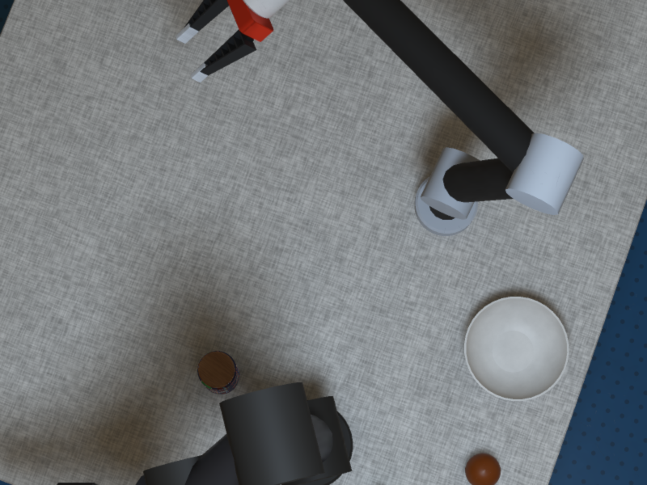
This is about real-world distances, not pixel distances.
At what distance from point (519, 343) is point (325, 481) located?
1.268 ft

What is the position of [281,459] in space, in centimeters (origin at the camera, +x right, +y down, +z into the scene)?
(-5.2, 26.8, 215.7)

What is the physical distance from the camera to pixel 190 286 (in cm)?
285.3

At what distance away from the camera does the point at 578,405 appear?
3562mm

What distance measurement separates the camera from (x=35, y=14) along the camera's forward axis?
2920 mm

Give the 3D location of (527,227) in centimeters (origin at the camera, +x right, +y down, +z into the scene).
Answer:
(33.5, -2.5, 287.1)

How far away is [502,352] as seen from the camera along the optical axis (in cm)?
283.6

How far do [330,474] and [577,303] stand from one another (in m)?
0.531

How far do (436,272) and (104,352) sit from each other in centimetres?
55.5

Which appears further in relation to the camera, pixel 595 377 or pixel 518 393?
pixel 595 377

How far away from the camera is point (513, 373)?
9.286ft

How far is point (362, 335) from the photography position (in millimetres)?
2843

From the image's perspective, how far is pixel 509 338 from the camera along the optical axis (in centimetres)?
283.9

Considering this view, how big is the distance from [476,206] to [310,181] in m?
0.277

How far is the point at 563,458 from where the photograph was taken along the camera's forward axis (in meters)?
3.546

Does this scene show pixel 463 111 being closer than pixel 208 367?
Yes

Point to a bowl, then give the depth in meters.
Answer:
(516, 348), 2.837 meters

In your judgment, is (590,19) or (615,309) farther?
(615,309)
